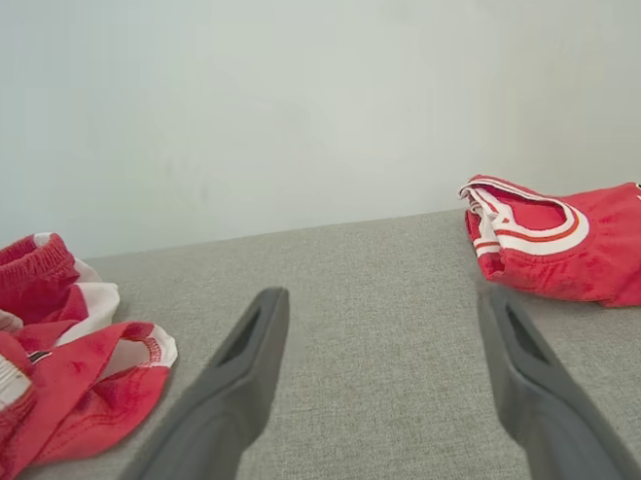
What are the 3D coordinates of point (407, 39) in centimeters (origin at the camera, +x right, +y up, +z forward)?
(10.0, 22.8, 55.7)

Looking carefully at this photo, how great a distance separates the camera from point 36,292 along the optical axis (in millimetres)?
336

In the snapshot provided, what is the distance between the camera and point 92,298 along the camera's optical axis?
351 mm

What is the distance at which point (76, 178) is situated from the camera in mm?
635

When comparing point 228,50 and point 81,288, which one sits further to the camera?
point 228,50

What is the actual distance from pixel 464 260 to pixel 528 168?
0.311 m

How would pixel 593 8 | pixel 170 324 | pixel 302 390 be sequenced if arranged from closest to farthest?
1. pixel 302 390
2. pixel 170 324
3. pixel 593 8

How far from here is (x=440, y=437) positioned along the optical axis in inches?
8.41

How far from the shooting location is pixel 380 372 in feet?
0.852

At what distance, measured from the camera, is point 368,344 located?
283mm

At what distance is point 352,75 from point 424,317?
36.7cm

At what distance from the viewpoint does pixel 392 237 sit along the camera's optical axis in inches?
16.61

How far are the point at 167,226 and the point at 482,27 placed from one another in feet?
1.489

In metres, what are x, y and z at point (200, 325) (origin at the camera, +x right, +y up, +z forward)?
(-0.078, -0.057, 0.329)

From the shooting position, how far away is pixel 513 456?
198mm

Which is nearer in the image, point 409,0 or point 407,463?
point 407,463

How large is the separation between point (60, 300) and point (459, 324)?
0.268 m

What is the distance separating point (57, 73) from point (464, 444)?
588mm

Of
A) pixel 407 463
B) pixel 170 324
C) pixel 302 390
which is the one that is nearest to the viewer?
pixel 407 463

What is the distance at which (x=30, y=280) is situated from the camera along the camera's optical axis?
33.1 cm

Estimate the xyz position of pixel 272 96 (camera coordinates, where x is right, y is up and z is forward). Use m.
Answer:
(-0.052, 0.165, 0.588)

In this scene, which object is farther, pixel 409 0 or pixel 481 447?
pixel 409 0

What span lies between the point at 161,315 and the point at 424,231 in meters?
0.225
